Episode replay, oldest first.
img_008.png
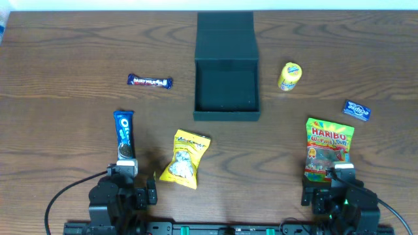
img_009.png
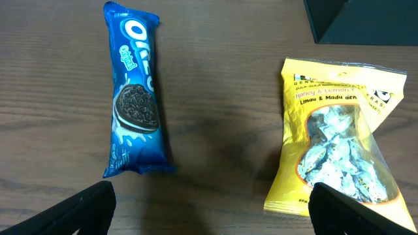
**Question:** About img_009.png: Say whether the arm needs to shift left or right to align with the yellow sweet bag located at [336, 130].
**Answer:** right

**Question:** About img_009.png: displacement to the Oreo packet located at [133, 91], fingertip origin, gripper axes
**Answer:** left: 64mm, up: 13mm, forward: 100mm

